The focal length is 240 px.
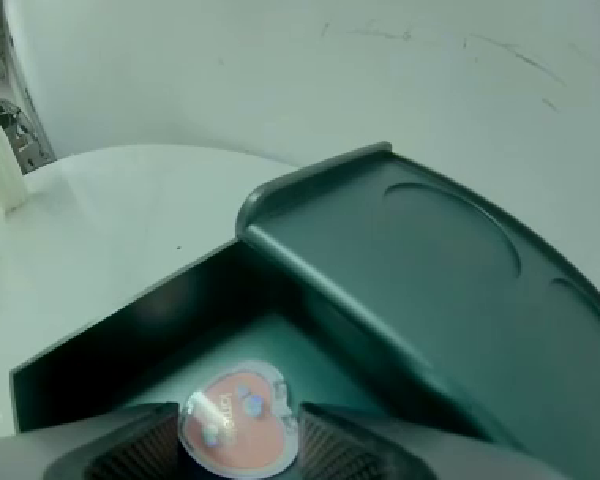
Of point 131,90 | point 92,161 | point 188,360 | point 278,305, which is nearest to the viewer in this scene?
point 188,360

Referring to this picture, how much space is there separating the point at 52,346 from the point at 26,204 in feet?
1.300

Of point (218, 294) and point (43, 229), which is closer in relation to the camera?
point (218, 294)

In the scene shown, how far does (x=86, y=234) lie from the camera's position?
0.185 metres

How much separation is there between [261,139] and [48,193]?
351 millimetres

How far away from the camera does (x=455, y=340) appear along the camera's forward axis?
72 millimetres

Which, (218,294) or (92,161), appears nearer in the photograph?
(218,294)

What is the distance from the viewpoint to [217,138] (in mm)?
380

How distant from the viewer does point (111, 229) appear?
0.636ft

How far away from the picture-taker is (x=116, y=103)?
50.2 cm

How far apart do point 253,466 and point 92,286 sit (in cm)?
17.3

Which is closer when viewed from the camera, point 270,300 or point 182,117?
point 270,300

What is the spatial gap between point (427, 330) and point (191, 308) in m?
0.095

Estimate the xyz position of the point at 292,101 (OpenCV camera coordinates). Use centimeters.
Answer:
(-0.3, -16.8, 28.3)

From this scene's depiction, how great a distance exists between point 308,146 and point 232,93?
0.139 m

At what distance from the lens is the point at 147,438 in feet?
0.164

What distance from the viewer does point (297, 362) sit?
0.374 ft

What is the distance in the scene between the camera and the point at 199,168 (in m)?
0.306

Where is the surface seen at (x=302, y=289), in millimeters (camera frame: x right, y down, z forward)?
(1, 19, 92)

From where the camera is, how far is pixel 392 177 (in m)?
0.153

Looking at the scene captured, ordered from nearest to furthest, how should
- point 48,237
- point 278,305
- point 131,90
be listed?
point 278,305 < point 48,237 < point 131,90

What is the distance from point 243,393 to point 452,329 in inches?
3.53

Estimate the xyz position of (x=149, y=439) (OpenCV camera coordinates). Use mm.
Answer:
(-47, 66, 51)
